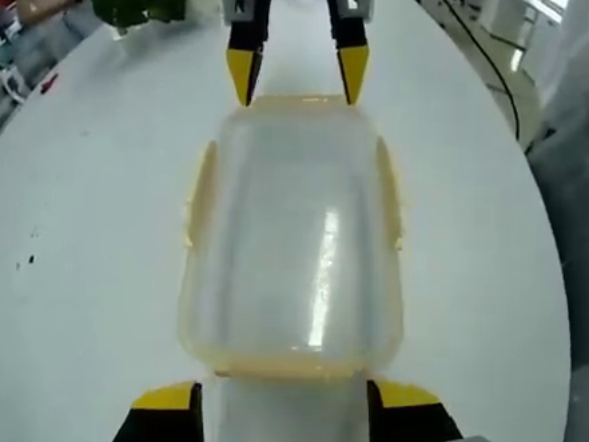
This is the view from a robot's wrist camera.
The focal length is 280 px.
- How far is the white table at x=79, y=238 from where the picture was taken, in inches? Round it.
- 9 inches
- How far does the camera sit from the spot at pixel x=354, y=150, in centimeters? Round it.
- 26 centimeters
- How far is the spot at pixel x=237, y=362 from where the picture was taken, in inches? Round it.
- 7 inches
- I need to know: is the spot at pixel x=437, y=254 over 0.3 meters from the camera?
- no
